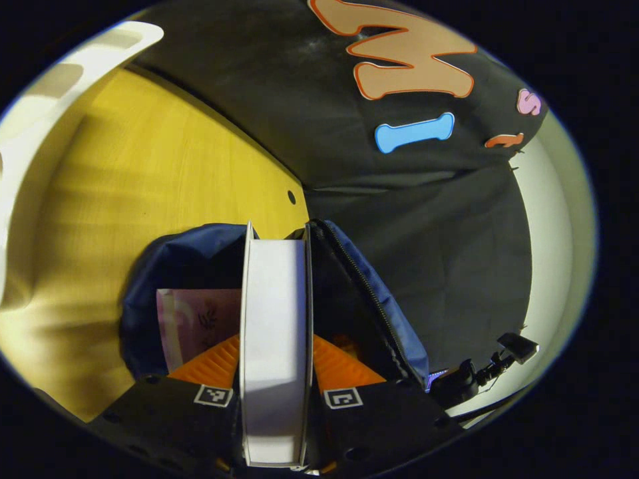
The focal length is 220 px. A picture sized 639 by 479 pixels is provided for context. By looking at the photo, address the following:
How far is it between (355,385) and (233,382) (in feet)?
0.187

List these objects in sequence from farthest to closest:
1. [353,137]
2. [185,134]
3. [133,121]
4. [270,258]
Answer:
[353,137]
[185,134]
[133,121]
[270,258]

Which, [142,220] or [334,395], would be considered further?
[142,220]

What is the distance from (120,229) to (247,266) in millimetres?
175

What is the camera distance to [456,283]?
0.966 meters

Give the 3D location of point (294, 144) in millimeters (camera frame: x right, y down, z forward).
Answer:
(-57, -294, 522)

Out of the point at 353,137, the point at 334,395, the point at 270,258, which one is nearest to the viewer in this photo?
the point at 334,395

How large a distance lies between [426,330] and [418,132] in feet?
3.581

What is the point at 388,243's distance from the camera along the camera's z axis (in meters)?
0.923

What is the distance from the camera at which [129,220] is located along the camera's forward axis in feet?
0.548

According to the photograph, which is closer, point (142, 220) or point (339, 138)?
point (142, 220)

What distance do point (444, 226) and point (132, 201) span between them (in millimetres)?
1114

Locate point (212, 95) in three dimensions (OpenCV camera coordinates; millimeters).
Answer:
(-183, -315, 276)

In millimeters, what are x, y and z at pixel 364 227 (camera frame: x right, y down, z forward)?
(200, -61, 924)

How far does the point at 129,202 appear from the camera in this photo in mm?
170

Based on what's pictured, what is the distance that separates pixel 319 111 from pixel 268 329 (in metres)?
0.484

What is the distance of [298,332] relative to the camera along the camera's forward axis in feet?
0.347

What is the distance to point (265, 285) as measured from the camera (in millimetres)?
116

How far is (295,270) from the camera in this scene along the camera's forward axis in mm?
124

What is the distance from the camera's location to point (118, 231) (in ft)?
0.493

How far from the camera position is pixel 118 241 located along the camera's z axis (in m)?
0.149

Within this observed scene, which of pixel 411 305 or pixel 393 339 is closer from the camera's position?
pixel 393 339

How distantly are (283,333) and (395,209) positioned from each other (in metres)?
0.902
